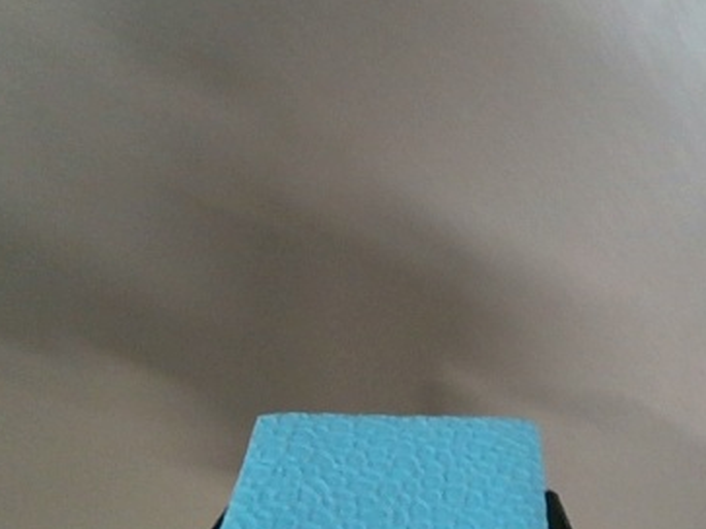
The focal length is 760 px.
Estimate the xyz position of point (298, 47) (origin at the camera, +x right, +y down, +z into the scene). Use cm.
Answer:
(-1.2, -5.1, 17.7)

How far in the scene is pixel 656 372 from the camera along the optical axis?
0.192 m

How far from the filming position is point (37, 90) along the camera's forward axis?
0.193 m

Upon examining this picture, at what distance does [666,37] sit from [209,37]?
10.5 cm

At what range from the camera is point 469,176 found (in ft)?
0.594

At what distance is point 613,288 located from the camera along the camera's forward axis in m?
0.185

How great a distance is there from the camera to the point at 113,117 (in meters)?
0.192

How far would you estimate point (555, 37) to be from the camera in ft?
0.541

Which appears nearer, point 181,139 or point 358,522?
point 358,522

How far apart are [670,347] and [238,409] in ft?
0.395

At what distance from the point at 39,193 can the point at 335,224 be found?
77 millimetres

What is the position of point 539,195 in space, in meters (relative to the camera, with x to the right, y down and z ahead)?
(0.046, -0.017, 0.180)

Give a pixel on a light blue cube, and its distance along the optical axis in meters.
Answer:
[376, 526], 0.130 meters

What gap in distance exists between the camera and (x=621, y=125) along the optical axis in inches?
6.67

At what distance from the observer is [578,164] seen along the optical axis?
0.175 meters

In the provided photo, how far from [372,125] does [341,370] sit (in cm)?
6.9

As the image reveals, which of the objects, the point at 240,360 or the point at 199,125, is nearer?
the point at 199,125
